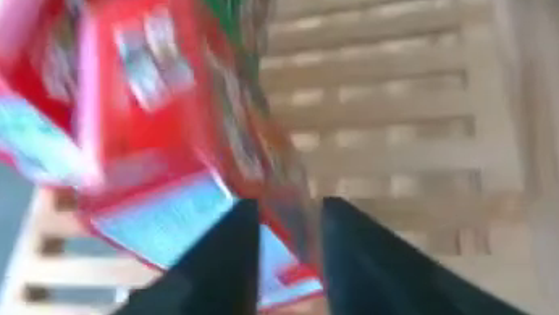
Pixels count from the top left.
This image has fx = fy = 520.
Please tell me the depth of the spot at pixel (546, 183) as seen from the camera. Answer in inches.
approximately 15.3 in
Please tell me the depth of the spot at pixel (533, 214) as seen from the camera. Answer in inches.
approximately 15.0 in
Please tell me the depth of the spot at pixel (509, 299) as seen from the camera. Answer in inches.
approximately 8.0 in
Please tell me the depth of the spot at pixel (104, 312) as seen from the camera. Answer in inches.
approximately 9.8 in
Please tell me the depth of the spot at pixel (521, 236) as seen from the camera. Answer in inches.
approximately 8.4 in
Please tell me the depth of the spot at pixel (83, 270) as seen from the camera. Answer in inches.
approximately 10.4 in
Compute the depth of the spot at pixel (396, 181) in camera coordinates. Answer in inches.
approximately 9.4 in
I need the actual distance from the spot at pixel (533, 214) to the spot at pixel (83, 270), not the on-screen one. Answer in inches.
approximately 11.9 in
